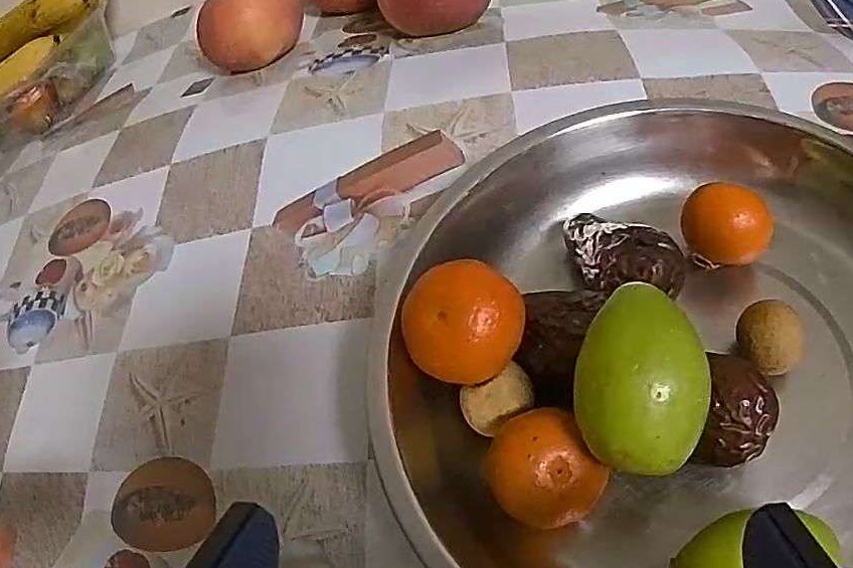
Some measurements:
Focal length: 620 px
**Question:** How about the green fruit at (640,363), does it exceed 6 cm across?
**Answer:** No.

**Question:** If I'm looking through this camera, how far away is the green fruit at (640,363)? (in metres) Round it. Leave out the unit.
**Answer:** 0.16

